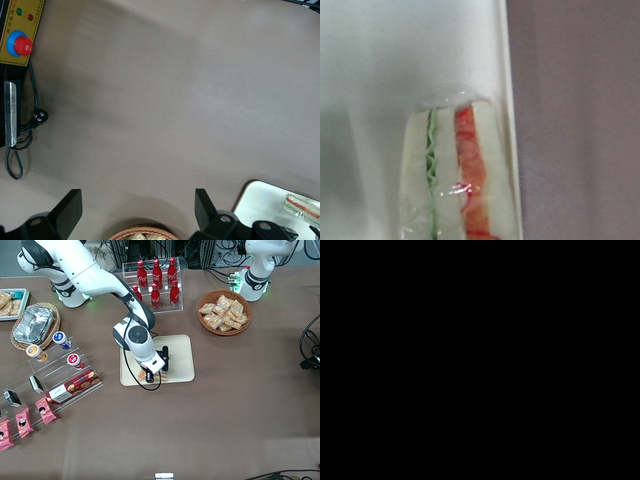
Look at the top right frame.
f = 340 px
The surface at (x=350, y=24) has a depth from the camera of 0.195 metres.
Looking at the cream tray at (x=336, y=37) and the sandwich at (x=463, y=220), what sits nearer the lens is the sandwich.
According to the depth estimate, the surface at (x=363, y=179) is 0.194 metres from the camera.
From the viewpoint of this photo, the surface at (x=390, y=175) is 0.196 metres away.
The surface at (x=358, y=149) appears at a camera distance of 0.194 metres.
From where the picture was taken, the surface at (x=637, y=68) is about 0.209 metres away.
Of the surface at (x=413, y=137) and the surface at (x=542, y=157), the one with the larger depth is the surface at (x=542, y=157).
